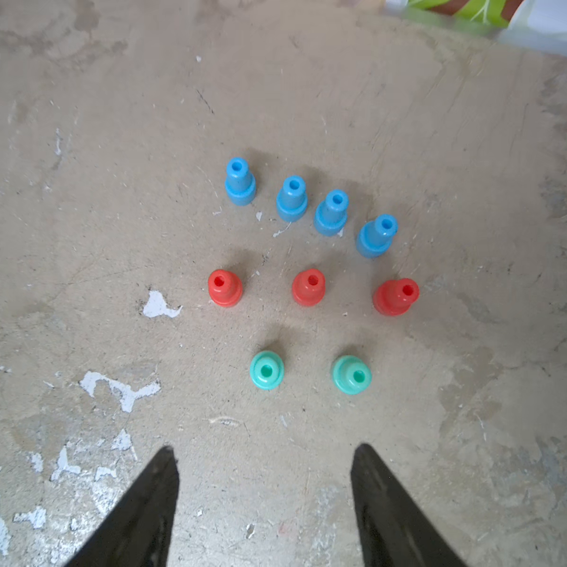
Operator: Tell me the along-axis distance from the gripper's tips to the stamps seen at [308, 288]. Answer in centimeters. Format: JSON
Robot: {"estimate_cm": 13.9}
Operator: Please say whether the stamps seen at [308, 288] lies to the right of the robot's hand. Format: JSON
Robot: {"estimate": true}
